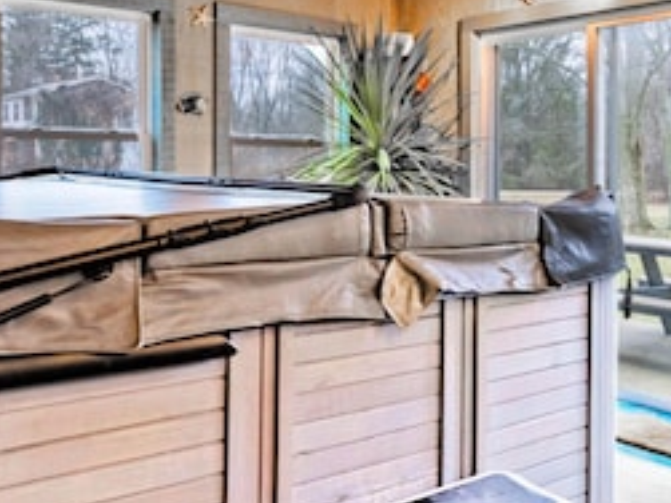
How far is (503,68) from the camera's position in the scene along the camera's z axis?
540cm

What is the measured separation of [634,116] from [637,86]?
17 centimetres

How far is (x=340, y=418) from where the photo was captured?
2.16 meters

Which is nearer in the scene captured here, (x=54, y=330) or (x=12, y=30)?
(x=54, y=330)

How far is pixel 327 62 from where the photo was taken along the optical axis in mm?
5583

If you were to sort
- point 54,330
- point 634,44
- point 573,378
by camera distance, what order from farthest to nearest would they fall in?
point 634,44
point 573,378
point 54,330

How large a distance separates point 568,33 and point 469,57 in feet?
2.51

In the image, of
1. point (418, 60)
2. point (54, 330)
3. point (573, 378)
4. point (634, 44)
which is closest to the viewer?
point (54, 330)

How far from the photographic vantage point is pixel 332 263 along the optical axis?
2.06 metres

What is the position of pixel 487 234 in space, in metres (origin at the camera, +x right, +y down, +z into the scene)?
(0.45, -0.05, 2.33)

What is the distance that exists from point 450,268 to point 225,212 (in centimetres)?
67

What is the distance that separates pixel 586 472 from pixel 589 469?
1 cm

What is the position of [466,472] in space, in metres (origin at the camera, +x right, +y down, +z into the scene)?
(0.39, 0.63, 2.41)

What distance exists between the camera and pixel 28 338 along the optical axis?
1.69 metres

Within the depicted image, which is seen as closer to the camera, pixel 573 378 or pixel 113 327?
pixel 113 327

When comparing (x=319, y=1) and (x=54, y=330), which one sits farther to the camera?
(x=319, y=1)

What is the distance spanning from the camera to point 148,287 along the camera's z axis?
1.79 m

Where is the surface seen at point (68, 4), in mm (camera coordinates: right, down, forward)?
(-1487, -1413, 4795)

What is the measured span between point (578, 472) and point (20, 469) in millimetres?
1746

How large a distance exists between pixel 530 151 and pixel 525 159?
0.07m

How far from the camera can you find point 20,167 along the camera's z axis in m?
4.80

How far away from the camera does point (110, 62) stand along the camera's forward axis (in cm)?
506

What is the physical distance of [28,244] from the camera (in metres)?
1.67
